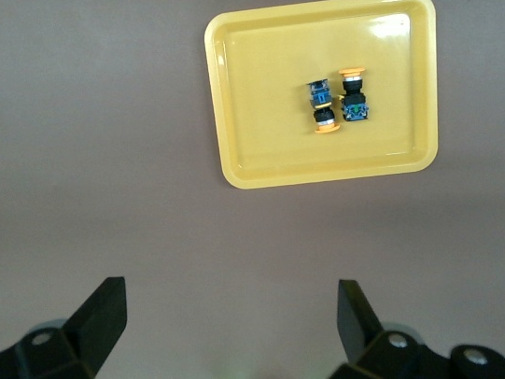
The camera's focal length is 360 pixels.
- For the yellow tray near (266, 52), is its width over 81cm? Write 1 for yes and 0 for no.
- 0
- At what distance from the camera does the yellow tray near (266, 52) appear?
- Looks like 55.4cm.
